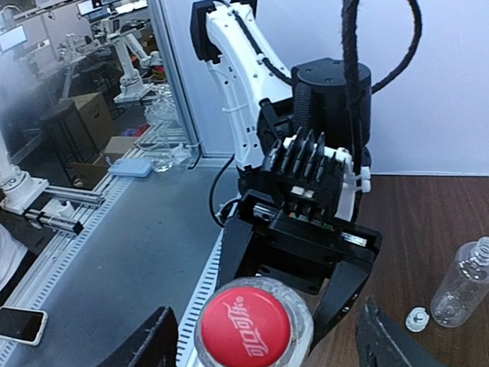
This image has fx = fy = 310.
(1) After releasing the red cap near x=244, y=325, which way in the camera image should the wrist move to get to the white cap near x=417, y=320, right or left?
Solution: right
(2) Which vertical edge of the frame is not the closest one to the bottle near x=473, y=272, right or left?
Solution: left
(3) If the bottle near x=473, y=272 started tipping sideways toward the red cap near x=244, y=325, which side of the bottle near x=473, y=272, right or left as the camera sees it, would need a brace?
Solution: left
